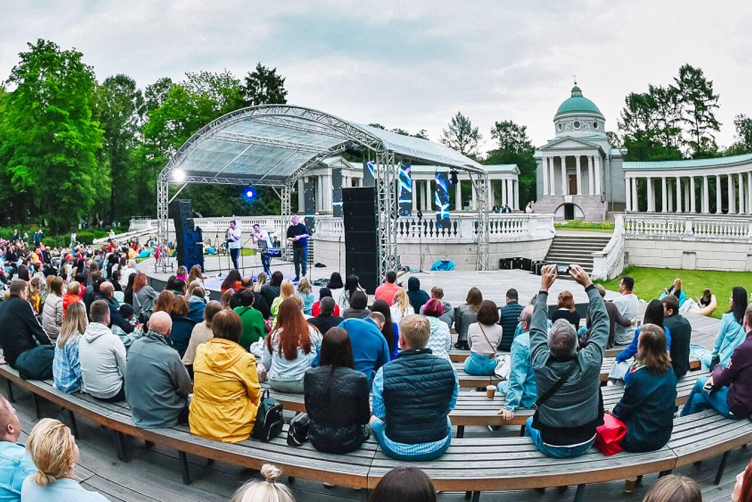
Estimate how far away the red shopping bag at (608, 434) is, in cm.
407.4
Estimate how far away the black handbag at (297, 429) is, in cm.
425.8
